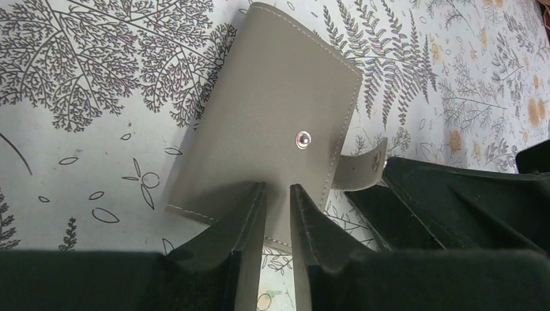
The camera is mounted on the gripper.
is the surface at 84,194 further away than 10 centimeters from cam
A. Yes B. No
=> A.
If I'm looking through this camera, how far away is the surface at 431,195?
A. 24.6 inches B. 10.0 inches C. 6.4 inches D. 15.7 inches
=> C.
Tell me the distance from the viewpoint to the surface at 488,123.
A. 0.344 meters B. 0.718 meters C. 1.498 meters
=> A.
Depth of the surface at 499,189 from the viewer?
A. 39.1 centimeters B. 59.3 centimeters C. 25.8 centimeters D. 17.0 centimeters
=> D.
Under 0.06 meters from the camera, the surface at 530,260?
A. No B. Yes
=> B.
